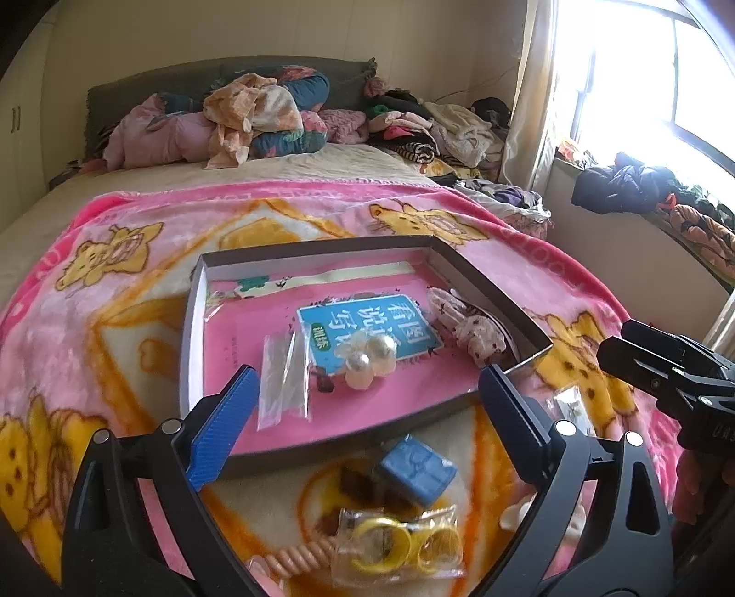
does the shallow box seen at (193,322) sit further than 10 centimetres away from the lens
yes
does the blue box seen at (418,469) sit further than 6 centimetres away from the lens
yes
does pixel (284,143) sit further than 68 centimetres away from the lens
yes
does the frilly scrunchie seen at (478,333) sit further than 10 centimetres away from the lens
yes
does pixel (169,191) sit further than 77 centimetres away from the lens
no
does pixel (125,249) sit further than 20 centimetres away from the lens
yes
